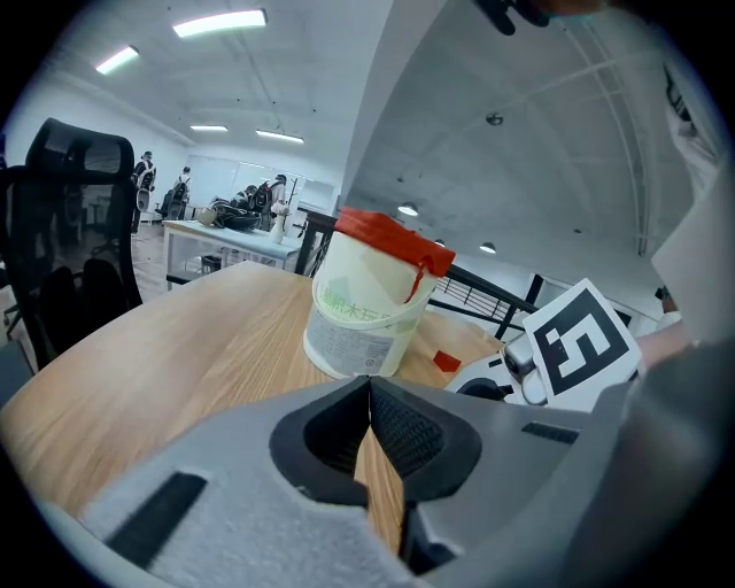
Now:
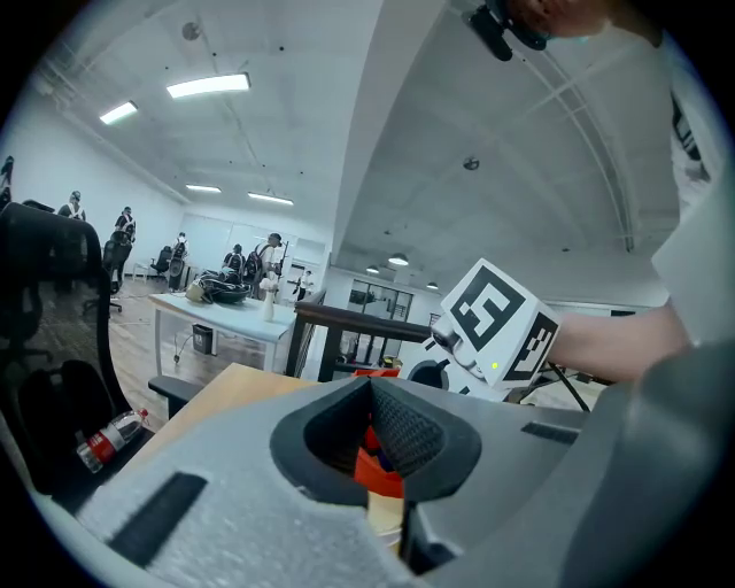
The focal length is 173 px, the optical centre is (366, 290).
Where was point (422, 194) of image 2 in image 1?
[440, 144]
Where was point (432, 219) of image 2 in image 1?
[448, 173]
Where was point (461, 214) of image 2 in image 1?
[479, 171]
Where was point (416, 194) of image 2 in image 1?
[434, 143]
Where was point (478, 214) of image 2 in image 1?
[496, 174]
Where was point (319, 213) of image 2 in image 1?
[330, 153]
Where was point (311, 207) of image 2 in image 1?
[322, 147]
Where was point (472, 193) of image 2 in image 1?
[493, 151]
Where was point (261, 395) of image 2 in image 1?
[272, 278]
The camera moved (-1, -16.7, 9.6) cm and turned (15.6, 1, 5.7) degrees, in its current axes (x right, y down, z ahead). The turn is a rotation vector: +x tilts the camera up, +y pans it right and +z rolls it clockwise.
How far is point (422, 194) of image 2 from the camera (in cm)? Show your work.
Same point in image 1: (440, 144)
Lens distortion: too large to triangulate
Depth ≈ 324.6 cm
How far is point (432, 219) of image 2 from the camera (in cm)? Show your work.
Same point in image 1: (448, 173)
Lens distortion: too large to triangulate
Depth ≈ 399.9 cm
